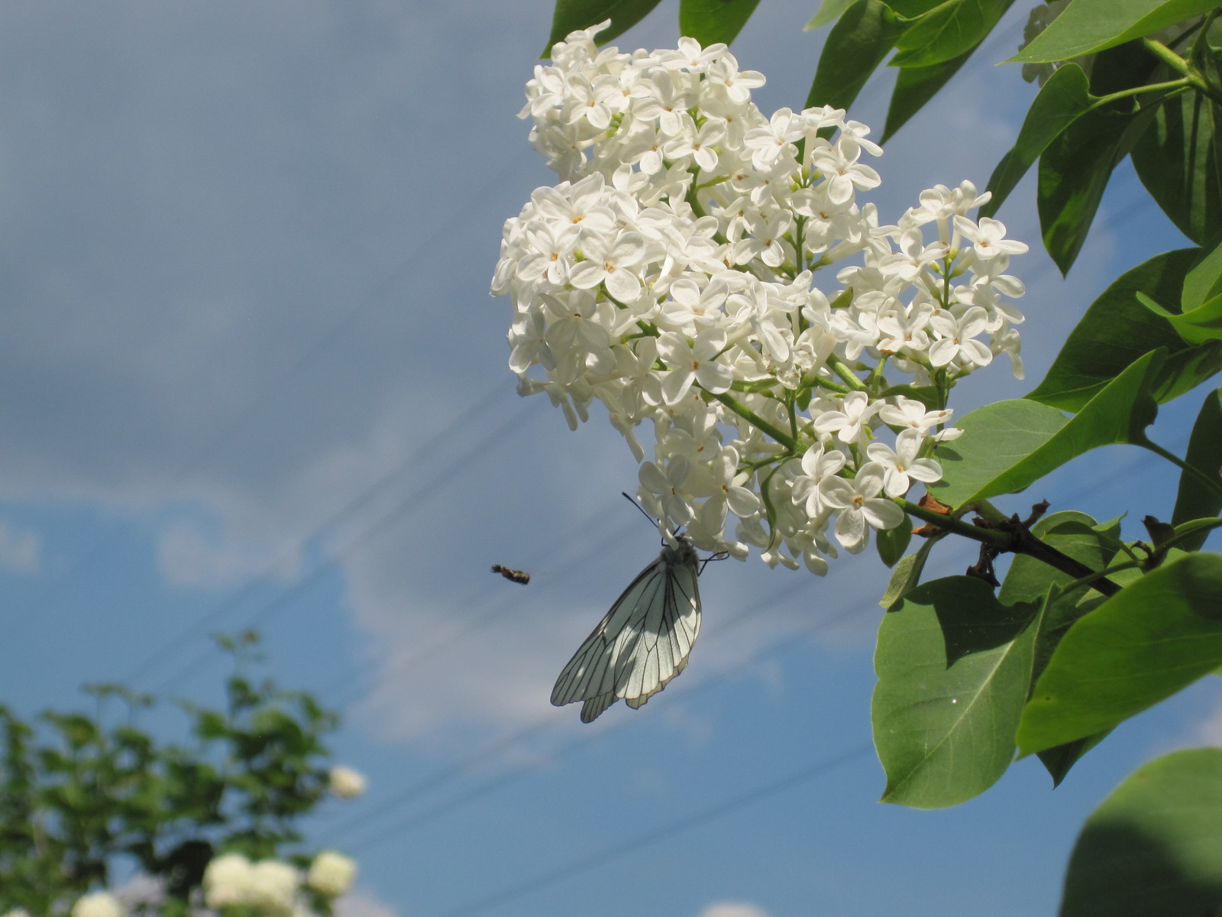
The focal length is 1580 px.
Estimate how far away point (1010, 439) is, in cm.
25.8
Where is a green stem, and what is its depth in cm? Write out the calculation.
Position in the image: (1013, 544)
Endpoints: (896, 500), (1118, 586)
Size in pixels = sqrt((1118 - 896)**2 + (586 - 500)**2) = 238 px
Actual size ~ 3.8 cm
Distance = focal length * actual size / size in pixels = 1580 * 3.8 / 238 = 25.2 cm
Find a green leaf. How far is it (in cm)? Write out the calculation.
Position in the image: (1058, 604)
Endpoints: (1054, 785), (1066, 511)
Size in pixels = sqrt((1066 - 1054)**2 + (785 - 511)**2) = 274 px
Actual size ~ 4.7 cm
Distance = focal length * actual size / size in pixels = 1580 * 4.7 / 274 = 27.1 cm
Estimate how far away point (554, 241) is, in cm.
24.8
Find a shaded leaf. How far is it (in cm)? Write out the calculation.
Position in the image: (947, 694)
Endpoints: (930, 806), (964, 576)
Size in pixels = sqrt((964 - 930)**2 + (806 - 576)**2) = 232 px
Actual size ~ 3.7 cm
Distance = focal length * actual size / size in pixels = 1580 * 3.7 / 232 = 25.2 cm
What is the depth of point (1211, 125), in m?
0.322
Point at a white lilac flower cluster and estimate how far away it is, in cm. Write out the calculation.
Position in the image: (742, 297)
Endpoints: (531, 82), (922, 478)
Size in pixels = sqrt((922 - 531)**2 + (478 - 82)**2) = 557 px
Actual size ~ 9.2 cm
Distance = focal length * actual size / size in pixels = 1580 * 9.2 / 557 = 26.1 cm
